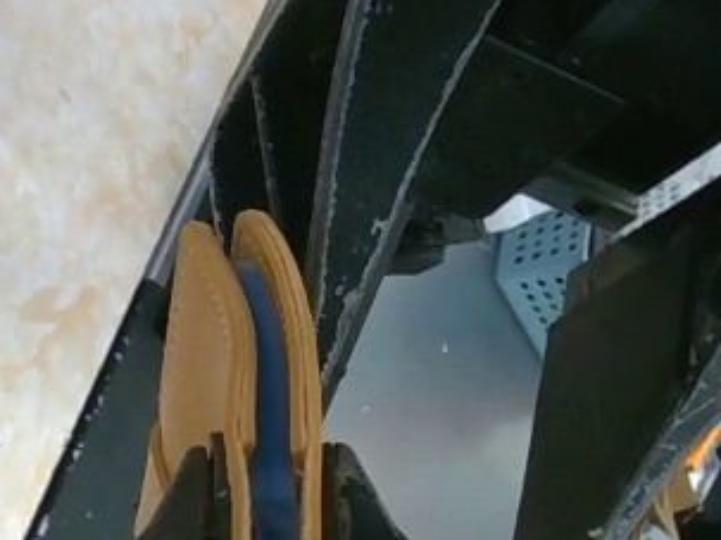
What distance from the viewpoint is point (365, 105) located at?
14.7 cm

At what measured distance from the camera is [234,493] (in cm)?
10.8

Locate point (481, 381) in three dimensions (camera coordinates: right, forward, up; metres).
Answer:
(0.097, 0.845, -0.092)

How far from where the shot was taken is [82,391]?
45.2 centimetres

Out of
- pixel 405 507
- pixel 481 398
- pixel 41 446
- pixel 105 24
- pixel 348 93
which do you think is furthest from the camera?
pixel 481 398

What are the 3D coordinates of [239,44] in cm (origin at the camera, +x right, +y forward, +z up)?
(-7.5, 63.0, 13.7)

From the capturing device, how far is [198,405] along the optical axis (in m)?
0.143

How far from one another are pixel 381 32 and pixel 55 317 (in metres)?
0.339

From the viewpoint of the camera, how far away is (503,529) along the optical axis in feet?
2.715

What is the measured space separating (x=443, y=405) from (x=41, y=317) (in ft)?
1.307

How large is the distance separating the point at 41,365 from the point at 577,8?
1.075 ft

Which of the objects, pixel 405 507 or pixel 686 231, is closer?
pixel 686 231

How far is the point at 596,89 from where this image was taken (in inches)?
7.01

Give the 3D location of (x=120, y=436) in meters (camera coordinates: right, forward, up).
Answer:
(-0.112, 0.465, -0.077)

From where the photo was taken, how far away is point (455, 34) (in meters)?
0.144

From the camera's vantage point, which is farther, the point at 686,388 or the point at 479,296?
the point at 479,296

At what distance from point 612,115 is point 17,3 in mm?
362

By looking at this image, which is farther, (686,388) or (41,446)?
(41,446)

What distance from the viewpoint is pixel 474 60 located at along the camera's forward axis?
0.583 ft

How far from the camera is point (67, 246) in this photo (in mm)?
465

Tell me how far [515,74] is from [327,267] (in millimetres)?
52

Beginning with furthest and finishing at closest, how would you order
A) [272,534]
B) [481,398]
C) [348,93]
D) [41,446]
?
[481,398]
[41,446]
[348,93]
[272,534]

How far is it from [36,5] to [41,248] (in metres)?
0.118
